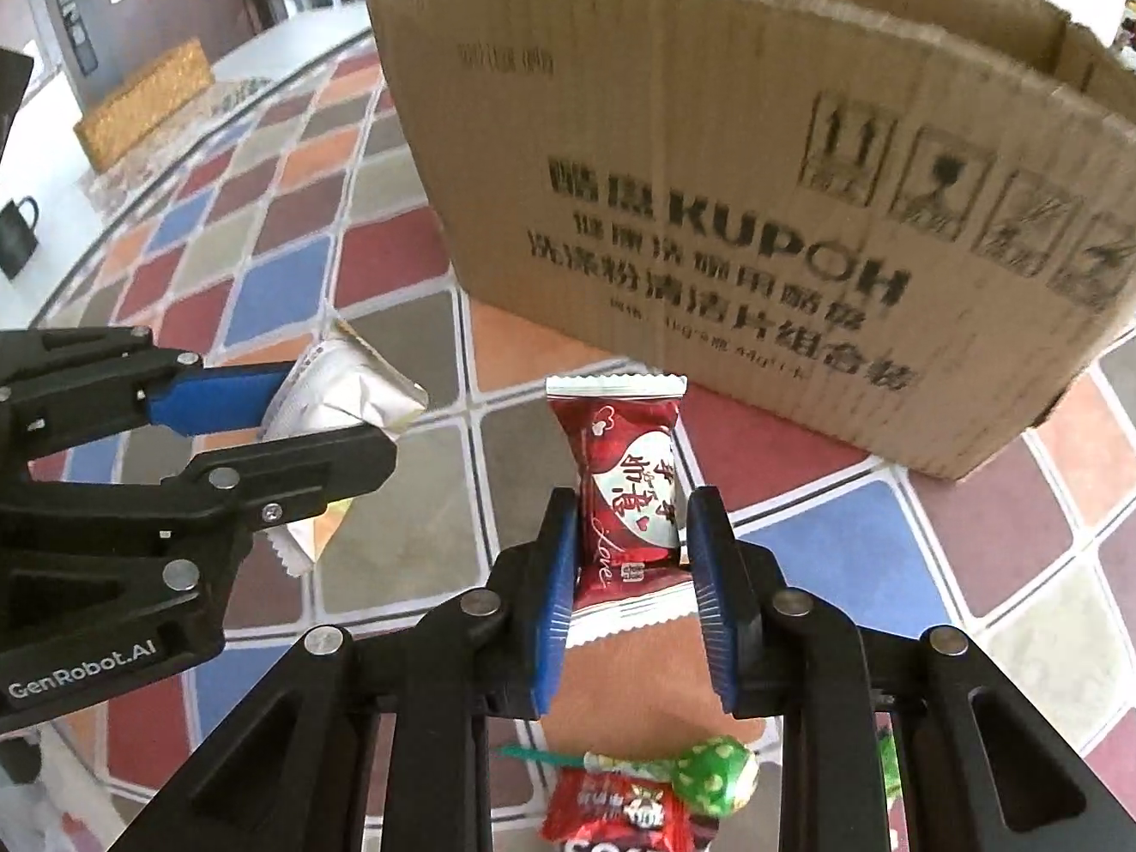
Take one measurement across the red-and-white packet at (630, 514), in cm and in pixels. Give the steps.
Physical size ~ 5.1 cm
Endpoints: (615, 374), (640, 596)
Apparent size = sqrt((640 - 615)**2 + (596 - 374)**2) = 223 px
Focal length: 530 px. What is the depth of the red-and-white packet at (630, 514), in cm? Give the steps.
Distance from the camera = focal length * physical size / apparent size = 530 * 5.1 / 223 = 12.1 cm
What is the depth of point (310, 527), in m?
0.110
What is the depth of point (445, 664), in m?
0.061
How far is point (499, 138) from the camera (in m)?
0.143
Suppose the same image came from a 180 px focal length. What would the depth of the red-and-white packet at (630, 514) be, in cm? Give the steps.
Distance from the camera = focal length * physical size / apparent size = 180 * 5.1 / 223 = 4.1 cm
